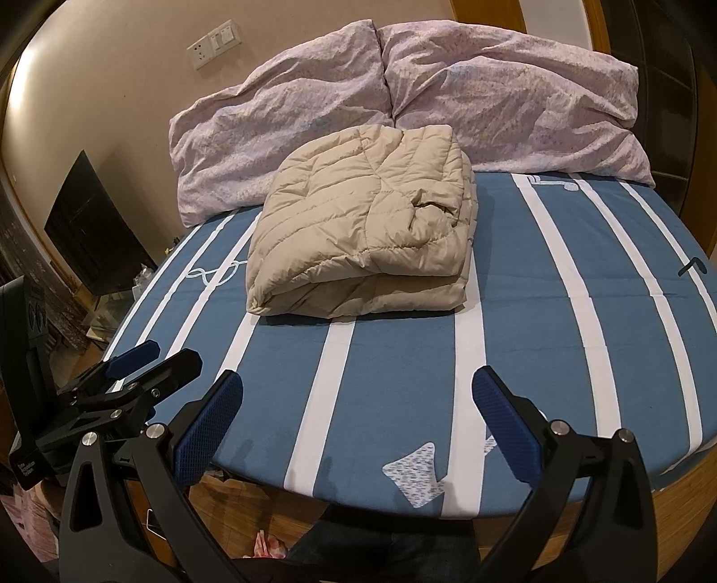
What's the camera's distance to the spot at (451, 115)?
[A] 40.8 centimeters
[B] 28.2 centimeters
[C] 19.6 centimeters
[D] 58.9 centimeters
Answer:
A
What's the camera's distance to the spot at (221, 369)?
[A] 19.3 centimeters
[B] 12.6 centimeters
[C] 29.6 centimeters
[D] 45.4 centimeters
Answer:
C
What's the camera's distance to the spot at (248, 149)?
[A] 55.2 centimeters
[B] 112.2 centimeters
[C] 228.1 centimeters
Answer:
A
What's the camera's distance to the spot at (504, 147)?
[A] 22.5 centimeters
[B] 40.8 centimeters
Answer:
B
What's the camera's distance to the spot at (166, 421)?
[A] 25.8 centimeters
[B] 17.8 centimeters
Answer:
A
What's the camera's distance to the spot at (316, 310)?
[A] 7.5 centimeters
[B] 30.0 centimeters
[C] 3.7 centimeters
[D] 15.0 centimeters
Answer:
B
